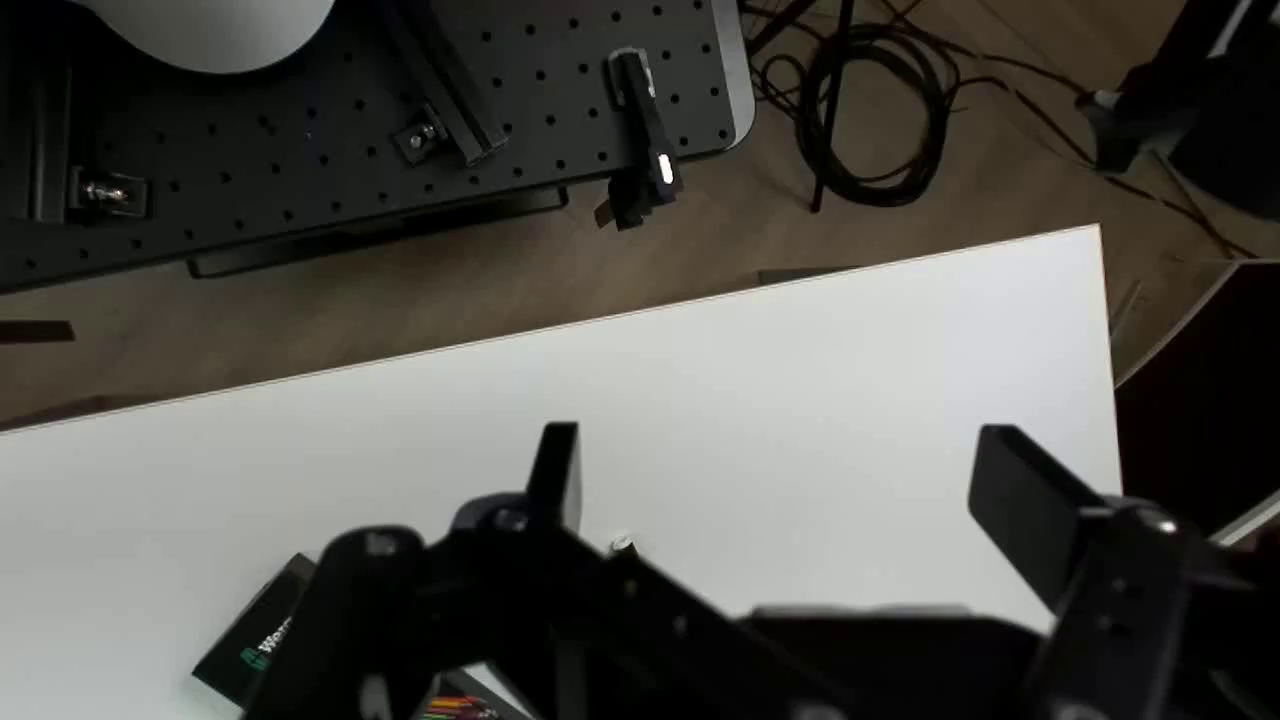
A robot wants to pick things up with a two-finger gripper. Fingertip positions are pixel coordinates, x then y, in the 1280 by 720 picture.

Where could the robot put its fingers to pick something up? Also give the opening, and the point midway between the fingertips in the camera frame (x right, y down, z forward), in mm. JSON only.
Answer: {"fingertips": [[619, 135], [669, 124]], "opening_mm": 38, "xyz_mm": [0, -167, 523]}

